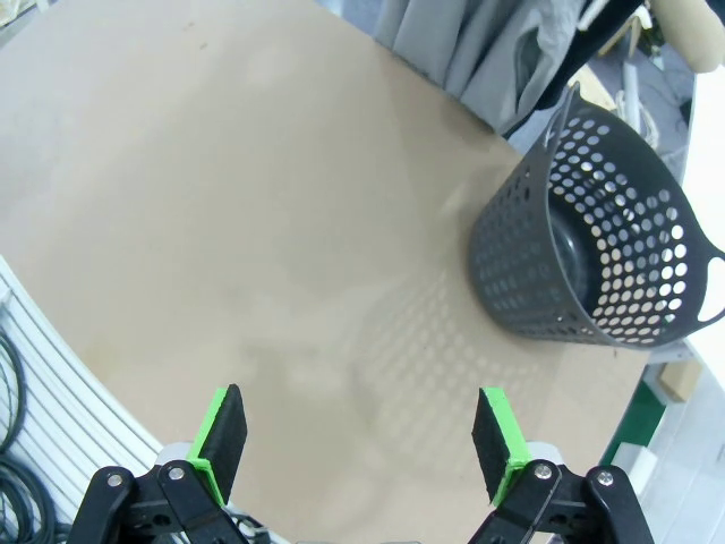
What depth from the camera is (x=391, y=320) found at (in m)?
0.464

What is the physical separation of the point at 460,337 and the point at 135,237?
40.0cm

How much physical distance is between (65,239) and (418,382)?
45.9 cm

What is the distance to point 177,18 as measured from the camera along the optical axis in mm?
493

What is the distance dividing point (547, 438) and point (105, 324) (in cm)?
55.9

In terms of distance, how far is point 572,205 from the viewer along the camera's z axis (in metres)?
0.486

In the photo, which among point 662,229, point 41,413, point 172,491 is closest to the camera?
point 172,491

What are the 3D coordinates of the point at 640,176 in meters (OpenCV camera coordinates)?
(0.312, -0.120, 0.376)

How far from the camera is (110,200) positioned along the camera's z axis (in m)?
0.425

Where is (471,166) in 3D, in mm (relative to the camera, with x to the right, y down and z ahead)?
(147, -158, 528)

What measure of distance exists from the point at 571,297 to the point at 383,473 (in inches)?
10.99

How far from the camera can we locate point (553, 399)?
485 millimetres

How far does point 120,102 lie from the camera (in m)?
0.451

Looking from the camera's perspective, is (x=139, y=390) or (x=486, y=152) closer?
(x=139, y=390)

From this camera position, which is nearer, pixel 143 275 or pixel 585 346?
pixel 143 275

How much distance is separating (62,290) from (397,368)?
0.406m

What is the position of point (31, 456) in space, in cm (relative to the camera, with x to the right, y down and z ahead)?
(-53.0, 27.6, 45.5)

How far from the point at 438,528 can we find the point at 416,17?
64.4 cm

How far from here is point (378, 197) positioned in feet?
1.611

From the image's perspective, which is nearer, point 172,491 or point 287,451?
point 172,491

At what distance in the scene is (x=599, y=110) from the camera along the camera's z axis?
331 mm

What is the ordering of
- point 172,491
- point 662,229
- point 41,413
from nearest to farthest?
point 172,491 < point 662,229 < point 41,413

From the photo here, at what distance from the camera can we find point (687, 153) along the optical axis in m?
0.683
